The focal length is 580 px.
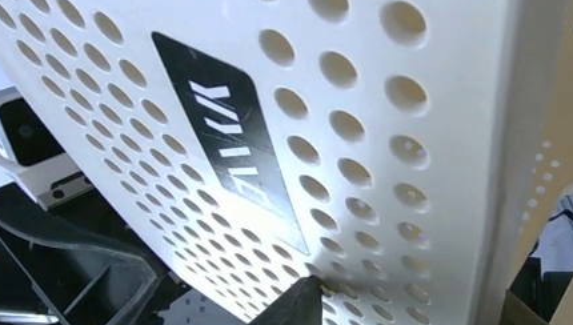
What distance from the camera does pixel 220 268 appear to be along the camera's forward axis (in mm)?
184

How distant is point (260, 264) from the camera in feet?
0.522

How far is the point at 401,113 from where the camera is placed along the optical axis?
8.0 cm

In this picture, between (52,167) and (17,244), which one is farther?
(52,167)

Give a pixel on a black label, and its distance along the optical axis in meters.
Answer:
(233, 135), 0.117 meters

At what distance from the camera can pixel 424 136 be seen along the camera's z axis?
0.262 feet

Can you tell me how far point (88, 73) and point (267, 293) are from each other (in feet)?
0.250

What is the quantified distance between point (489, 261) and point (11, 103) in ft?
1.111

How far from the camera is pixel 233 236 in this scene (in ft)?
0.518

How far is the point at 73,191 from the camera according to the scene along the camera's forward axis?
377mm

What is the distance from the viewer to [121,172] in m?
0.181

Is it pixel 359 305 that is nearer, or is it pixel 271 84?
pixel 271 84

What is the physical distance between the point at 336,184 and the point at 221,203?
0.160 feet

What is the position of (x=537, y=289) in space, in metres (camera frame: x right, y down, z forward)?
(0.221, 0.112, 0.473)

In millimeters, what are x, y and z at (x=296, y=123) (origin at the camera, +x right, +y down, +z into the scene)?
(2, -6, 99)

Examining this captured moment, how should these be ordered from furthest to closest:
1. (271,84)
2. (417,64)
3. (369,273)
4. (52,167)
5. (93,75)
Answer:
(52,167) > (93,75) > (369,273) > (271,84) > (417,64)

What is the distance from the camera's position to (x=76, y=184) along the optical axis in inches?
14.91

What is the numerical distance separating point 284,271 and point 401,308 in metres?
0.040
